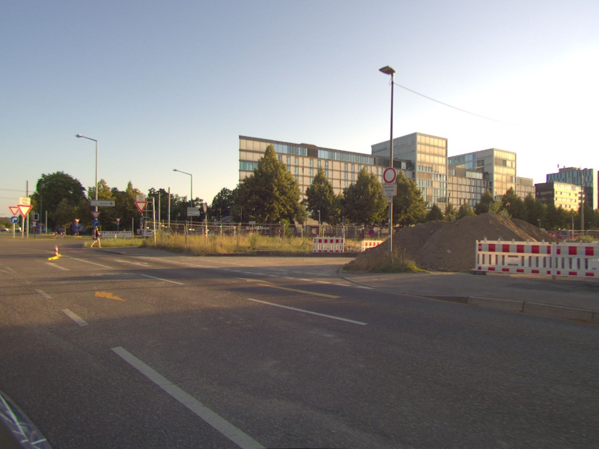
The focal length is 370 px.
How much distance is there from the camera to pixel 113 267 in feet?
50.5

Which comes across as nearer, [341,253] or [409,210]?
[341,253]

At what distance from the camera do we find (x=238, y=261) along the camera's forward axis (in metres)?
19.8

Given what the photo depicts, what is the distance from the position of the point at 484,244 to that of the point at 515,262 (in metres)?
1.32

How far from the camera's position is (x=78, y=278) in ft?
36.3

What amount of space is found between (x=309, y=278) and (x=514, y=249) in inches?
257

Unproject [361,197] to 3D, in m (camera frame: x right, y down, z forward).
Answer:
(11.58, -4.85, 69.68)

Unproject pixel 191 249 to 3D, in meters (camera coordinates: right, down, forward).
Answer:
(-6.66, 1.47, 23.19)

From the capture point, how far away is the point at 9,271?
13.3m

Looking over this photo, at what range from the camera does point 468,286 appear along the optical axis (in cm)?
902

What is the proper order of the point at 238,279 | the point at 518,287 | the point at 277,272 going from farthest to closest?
the point at 277,272 → the point at 238,279 → the point at 518,287

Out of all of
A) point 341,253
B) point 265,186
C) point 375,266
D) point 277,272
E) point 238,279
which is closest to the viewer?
point 238,279

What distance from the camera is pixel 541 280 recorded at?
10.5 m

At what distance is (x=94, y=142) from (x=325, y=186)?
39.2 m

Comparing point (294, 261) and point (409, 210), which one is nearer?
point (294, 261)

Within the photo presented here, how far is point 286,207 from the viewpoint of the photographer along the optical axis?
191 ft

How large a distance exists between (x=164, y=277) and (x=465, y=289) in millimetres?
8722

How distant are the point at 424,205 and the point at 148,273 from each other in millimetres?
69741

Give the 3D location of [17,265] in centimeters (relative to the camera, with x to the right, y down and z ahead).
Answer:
(-1190, 166, 1593)

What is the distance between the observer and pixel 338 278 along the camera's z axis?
12116mm

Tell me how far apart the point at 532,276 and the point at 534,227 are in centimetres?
775

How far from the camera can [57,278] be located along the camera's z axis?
11.2 meters
